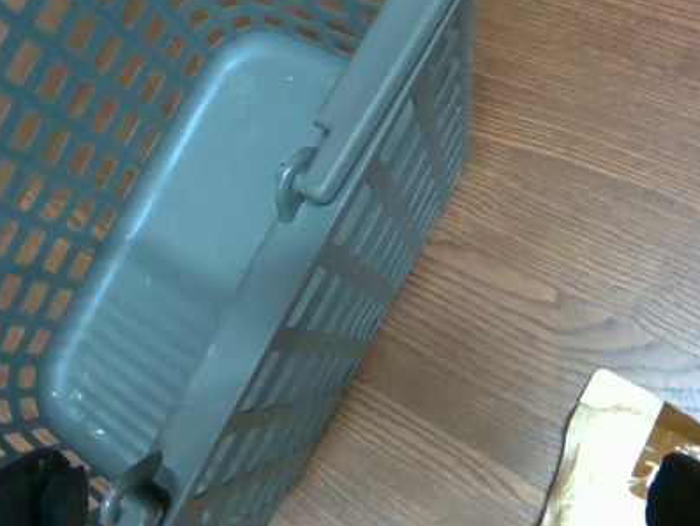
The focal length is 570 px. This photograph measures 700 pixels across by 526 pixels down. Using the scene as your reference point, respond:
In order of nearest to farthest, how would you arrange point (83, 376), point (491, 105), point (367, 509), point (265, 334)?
point (265, 334) < point (367, 509) < point (491, 105) < point (83, 376)

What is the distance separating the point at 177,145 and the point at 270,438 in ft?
0.97

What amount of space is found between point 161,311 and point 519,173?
0.964 feet

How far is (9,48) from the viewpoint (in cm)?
32.4

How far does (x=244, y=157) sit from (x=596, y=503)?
34.8 centimetres

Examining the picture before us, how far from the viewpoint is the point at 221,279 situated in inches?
17.59

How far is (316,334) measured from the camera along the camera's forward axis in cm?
25.0

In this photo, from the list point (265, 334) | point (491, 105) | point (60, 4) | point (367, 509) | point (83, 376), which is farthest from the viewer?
point (83, 376)

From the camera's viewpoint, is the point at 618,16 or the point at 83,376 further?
the point at 83,376

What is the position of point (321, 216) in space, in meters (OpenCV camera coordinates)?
(-0.008, -0.012, 0.155)

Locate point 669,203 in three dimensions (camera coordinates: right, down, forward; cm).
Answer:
(21.3, -3.9, 38.1)

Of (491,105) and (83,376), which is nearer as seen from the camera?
(491,105)

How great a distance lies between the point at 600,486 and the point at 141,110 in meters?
0.41

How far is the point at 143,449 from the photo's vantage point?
0.44m

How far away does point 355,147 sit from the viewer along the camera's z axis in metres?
0.15

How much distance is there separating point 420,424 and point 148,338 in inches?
8.79

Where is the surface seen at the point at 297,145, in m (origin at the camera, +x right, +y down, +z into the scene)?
(-0.041, -0.091, 0.451)

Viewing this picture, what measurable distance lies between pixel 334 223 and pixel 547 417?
0.922ft

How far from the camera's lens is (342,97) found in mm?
153

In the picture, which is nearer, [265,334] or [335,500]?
[265,334]

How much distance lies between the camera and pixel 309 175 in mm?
150

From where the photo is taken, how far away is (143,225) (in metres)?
0.47

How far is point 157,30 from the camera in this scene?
0.41 meters
